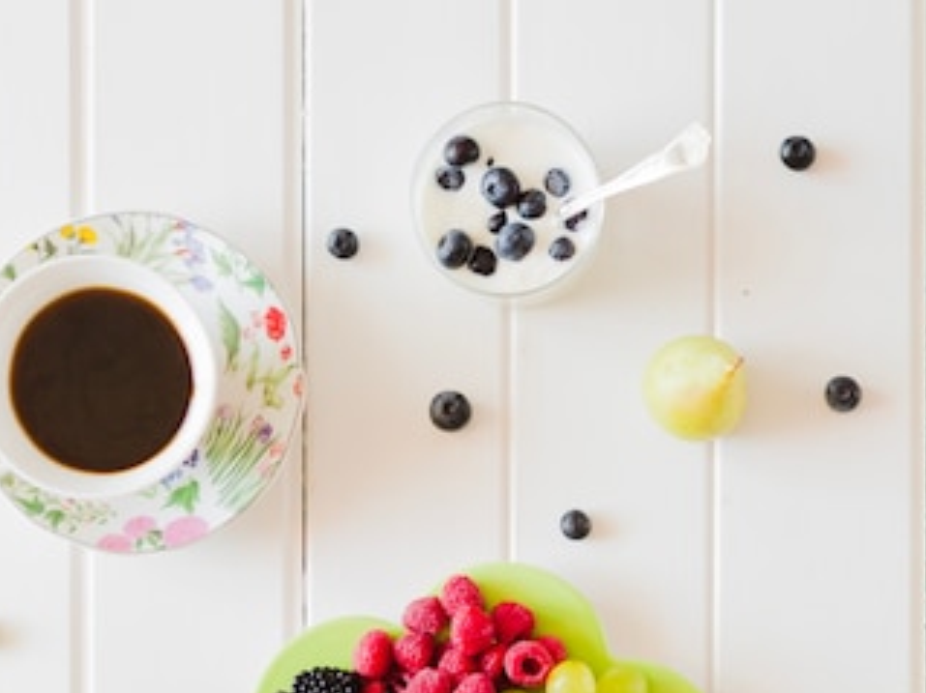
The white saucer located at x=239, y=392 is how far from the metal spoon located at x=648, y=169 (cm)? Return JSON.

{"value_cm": 20.3}

